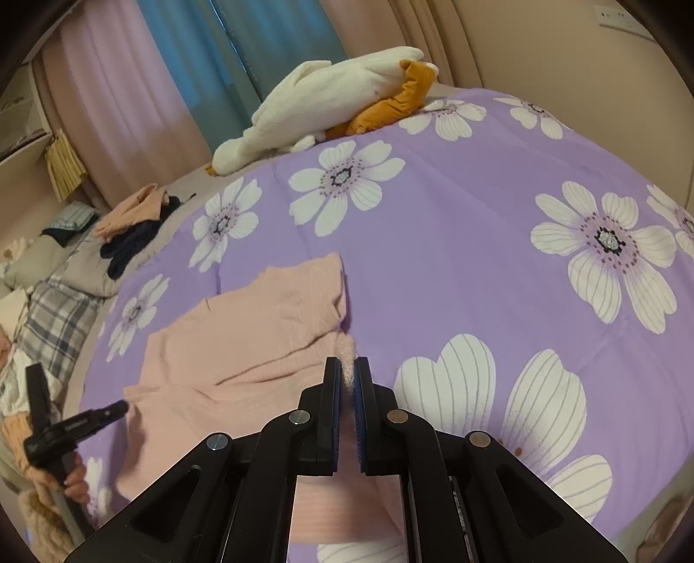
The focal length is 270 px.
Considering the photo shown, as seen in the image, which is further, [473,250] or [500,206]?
[500,206]

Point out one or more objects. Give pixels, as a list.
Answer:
- plaid pillow (57,321)

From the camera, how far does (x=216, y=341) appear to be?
0.324 m

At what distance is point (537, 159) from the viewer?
0.352 metres

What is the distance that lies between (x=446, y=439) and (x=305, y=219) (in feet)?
1.407

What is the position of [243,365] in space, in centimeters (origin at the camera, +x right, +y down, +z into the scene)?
(-11.3, 7.5, 27.5)

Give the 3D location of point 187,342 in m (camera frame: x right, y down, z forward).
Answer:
(-0.237, 0.067, 0.347)

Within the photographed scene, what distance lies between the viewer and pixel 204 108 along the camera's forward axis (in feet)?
3.155

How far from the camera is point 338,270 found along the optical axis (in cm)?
32.0

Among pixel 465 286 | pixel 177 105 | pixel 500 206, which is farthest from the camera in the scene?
pixel 177 105

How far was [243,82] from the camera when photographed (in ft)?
2.926

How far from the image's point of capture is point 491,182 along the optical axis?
1.128 feet

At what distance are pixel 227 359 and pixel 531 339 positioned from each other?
319 millimetres

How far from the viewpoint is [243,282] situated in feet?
1.329

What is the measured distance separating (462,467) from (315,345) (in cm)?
20.9

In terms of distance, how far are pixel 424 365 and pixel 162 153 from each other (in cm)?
160.5

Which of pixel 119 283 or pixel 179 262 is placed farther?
pixel 119 283

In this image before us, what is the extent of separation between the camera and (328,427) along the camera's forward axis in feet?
0.247
